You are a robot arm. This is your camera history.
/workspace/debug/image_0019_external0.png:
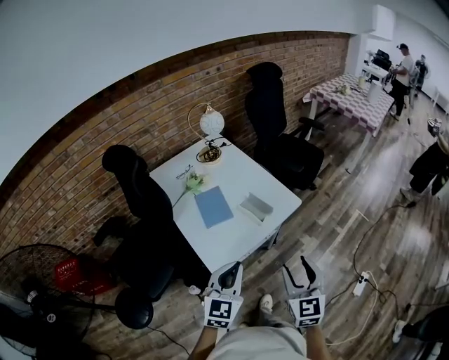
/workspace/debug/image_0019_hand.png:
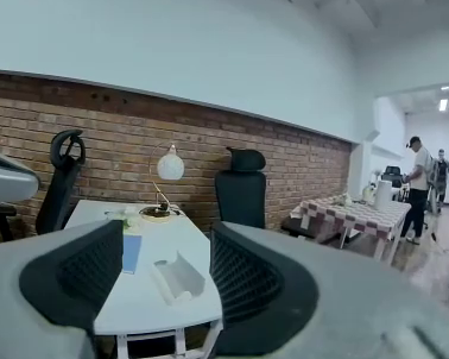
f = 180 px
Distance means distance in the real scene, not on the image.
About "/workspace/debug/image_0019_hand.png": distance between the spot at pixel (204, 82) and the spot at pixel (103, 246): 1107 mm
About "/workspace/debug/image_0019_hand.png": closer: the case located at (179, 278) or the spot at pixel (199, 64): The case located at (179, 278)
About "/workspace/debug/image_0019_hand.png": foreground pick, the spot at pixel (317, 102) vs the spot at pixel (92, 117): The spot at pixel (92, 117)
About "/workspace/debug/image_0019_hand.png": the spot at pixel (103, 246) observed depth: 74 mm
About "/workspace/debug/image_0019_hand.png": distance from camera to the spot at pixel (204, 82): 991 mm
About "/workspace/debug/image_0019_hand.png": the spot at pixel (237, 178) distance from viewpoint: 1206 mm
